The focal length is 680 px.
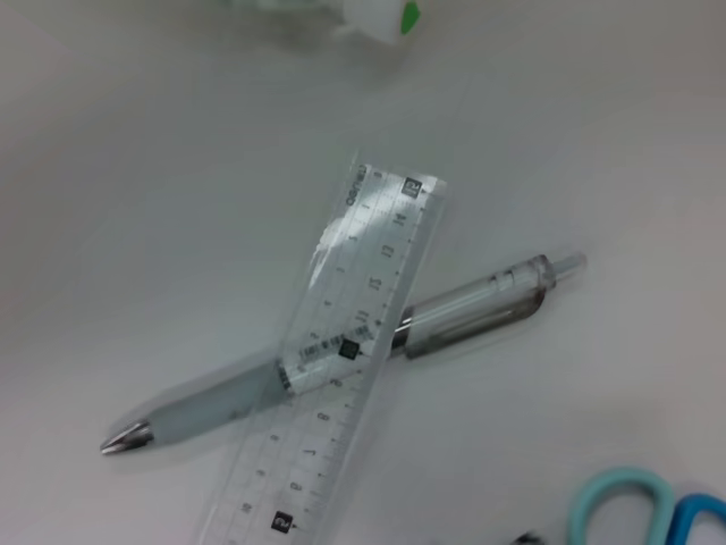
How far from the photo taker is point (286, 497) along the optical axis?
0.633 feet

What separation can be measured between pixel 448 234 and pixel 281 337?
0.197ft

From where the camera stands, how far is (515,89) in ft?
0.735

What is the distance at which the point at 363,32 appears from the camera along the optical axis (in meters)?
0.224

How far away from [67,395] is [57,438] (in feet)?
0.040

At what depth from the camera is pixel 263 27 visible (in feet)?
0.757

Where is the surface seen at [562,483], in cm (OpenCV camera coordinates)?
(5.4, 5.9, 19.5)

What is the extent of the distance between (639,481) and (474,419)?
0.048m

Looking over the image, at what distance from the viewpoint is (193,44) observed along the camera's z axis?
0.754ft

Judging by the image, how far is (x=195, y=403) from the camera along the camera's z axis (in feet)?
0.644

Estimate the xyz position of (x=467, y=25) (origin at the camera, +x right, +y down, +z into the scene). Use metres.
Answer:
(0.032, -0.083, 0.230)

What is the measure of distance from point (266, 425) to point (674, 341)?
0.122 meters

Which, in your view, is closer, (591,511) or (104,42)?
(591,511)

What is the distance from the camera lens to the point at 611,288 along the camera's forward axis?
0.682 ft

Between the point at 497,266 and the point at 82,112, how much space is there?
0.466ft

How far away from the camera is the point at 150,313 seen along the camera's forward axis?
0.207 meters

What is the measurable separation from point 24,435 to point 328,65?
0.146 metres

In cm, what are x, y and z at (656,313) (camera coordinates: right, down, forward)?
(8.5, 1.2, 20.6)

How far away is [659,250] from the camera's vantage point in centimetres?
21.1
